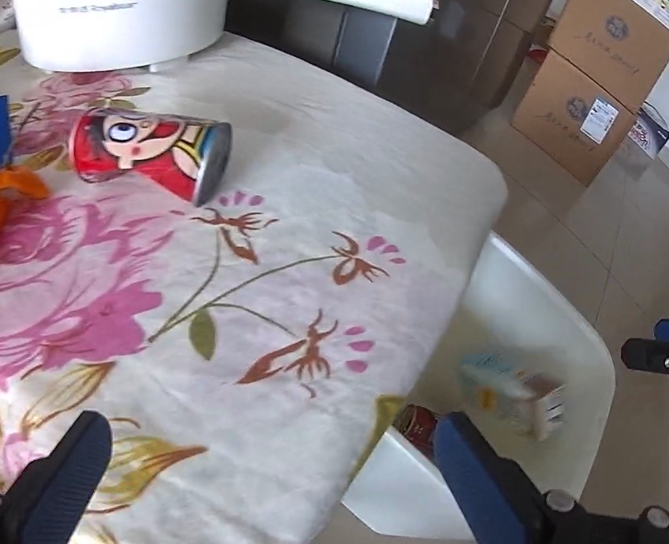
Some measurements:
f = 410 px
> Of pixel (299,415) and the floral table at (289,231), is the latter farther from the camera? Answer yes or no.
Yes.
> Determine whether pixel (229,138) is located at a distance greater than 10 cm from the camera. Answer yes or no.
Yes.
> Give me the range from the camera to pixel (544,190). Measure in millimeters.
984 mm.
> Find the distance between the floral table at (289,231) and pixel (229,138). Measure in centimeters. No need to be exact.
6 cm.
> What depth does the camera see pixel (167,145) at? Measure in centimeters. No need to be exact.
18 cm.
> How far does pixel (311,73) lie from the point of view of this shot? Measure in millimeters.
369 mm.
